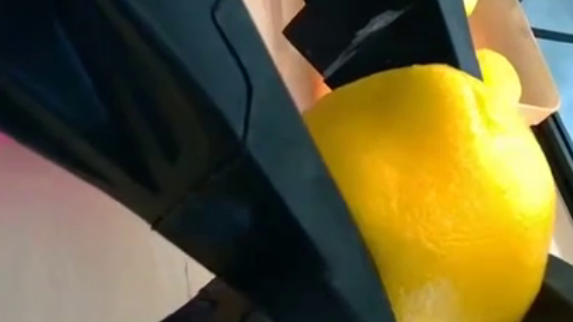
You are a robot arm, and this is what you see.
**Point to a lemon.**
517,247

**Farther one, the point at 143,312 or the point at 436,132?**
the point at 143,312

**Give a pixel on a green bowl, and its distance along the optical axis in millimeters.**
can't see any green bowl

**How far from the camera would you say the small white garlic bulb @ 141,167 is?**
small white garlic bulb not visible

